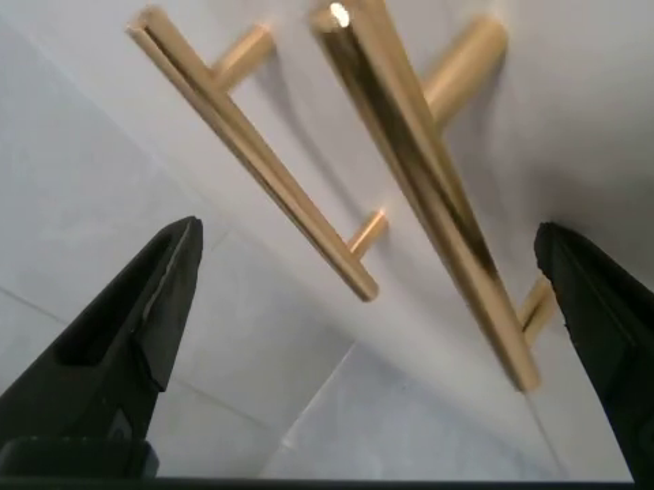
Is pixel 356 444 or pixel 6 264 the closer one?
pixel 6 264

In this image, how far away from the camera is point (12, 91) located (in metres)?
0.438

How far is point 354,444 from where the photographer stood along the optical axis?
76.2 cm

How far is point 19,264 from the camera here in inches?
19.45

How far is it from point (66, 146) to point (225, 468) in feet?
1.909

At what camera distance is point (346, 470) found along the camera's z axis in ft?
2.448

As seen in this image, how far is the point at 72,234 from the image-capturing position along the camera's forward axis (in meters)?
0.514

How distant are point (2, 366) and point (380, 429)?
1.802 feet

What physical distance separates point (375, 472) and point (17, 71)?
2.361 ft

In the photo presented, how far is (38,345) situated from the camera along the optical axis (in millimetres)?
530

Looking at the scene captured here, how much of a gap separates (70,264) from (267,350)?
13.12 inches

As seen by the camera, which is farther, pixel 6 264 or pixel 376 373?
pixel 376 373

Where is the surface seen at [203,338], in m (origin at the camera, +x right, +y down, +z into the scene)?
(-0.179, 0.137, 0.658)

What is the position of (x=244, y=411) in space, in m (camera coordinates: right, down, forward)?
(-0.138, 0.281, 0.754)

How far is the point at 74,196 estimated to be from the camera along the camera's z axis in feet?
1.644

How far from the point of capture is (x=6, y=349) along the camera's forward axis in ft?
1.681

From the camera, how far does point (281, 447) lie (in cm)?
83.2

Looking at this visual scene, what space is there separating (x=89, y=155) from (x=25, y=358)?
0.250 metres

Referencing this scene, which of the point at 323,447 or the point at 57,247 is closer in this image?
the point at 57,247

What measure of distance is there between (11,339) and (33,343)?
0.073 ft

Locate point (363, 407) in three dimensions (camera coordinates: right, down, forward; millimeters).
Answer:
(66, 291, 792)
